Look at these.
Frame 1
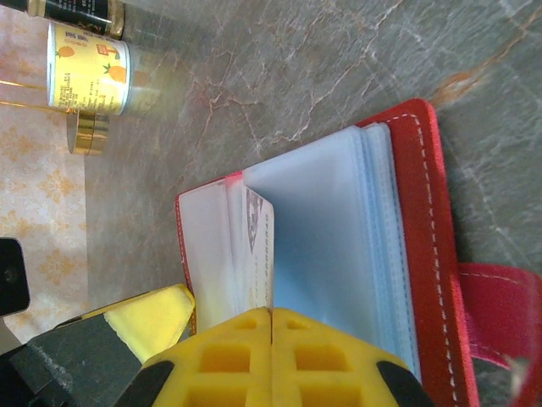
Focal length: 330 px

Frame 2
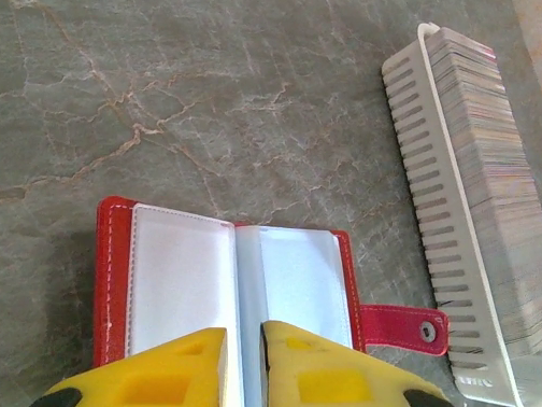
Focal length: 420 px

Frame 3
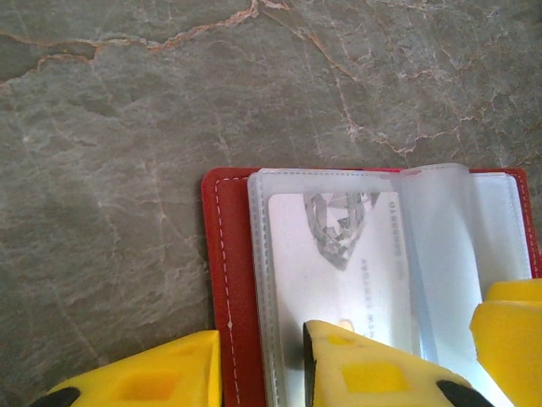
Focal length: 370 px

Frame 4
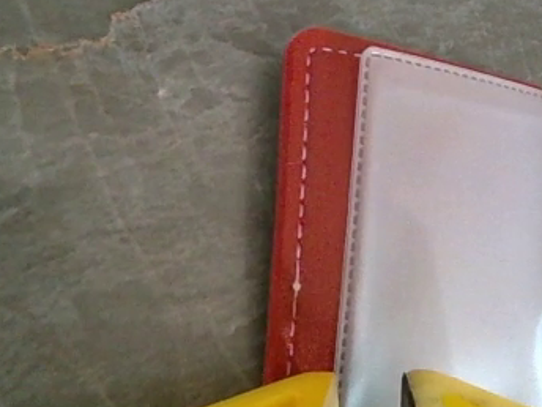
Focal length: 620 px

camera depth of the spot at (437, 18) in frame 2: 44.8 cm.
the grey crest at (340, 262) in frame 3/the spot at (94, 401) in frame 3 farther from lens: The grey crest at (340, 262) in frame 3.
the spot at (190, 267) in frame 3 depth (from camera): 9.3 cm.
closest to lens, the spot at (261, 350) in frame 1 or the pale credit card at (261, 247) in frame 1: The spot at (261, 350) in frame 1.
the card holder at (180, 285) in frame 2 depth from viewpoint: 15.3 cm.
